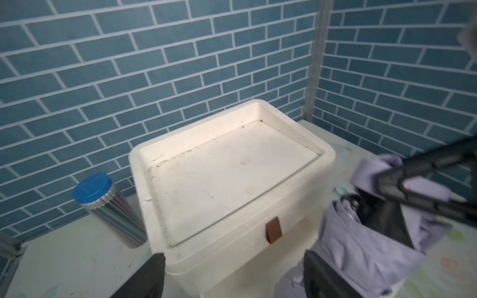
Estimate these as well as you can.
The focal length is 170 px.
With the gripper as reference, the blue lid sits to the left.
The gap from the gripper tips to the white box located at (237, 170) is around 0.16 meters.
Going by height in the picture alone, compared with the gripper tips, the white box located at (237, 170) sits higher.
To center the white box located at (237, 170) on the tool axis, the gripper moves 0.01 meters to the right and 0.04 meters down.
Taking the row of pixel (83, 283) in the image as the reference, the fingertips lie above it.
